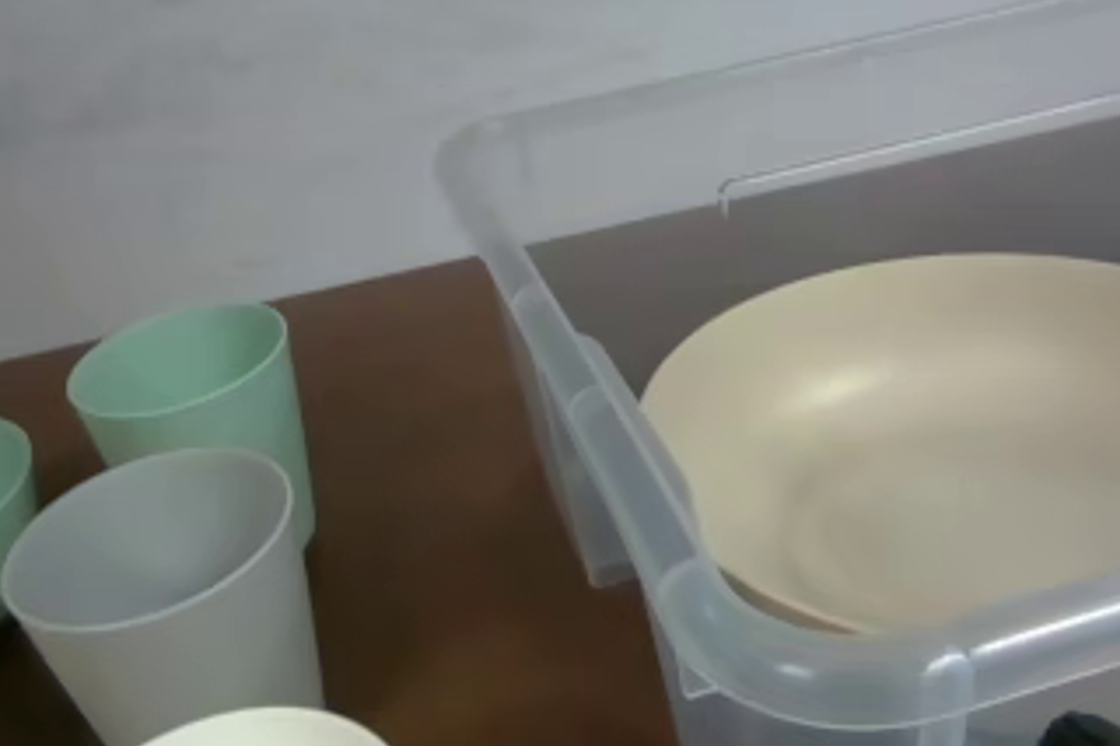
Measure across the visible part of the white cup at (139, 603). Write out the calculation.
Physical span ≈ 7.0 cm
Opposite edges: (25, 630), (301, 565)
Span in pixels = √((301 - 25)² + (630 - 565)²) = 284 px
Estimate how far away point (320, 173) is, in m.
0.604
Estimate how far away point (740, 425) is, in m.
0.382
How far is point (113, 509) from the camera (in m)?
0.322
